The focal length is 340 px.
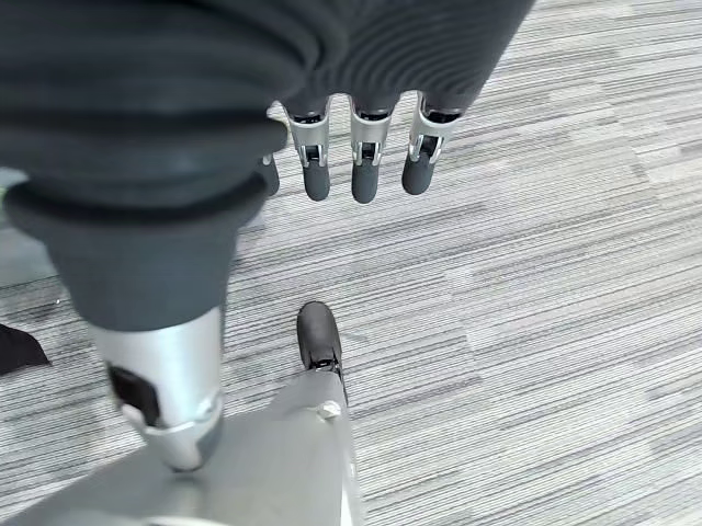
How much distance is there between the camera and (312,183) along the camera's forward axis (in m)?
0.19

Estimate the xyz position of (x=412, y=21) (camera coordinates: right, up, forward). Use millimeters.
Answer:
(15, 50, 68)

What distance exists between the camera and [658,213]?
0.64 meters

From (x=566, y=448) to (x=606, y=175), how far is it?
1.618 ft

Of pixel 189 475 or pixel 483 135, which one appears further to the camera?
pixel 483 135

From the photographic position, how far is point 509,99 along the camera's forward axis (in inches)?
26.33

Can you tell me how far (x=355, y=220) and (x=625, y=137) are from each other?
0.55 meters

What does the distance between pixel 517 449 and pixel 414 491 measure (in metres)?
0.18

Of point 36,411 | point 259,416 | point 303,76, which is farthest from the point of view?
point 36,411

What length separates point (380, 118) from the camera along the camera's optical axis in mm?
145

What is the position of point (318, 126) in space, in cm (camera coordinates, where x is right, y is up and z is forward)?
(-0.7, 6.6, 15.1)

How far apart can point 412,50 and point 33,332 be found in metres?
0.66

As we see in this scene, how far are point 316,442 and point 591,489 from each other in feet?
2.16

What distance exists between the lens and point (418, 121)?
134 millimetres

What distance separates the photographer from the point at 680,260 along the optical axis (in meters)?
0.62

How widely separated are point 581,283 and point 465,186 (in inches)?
10.35

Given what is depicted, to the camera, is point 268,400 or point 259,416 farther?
point 268,400

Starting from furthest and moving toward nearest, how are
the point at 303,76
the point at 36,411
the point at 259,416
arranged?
the point at 36,411
the point at 259,416
the point at 303,76

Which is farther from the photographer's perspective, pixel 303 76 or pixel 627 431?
pixel 627 431

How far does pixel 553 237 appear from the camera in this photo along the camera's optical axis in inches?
24.35

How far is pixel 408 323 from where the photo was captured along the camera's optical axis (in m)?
0.58

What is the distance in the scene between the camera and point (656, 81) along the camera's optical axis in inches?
27.40

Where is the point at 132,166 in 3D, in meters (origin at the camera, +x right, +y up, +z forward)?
(-0.024, 0.013, 0.041)
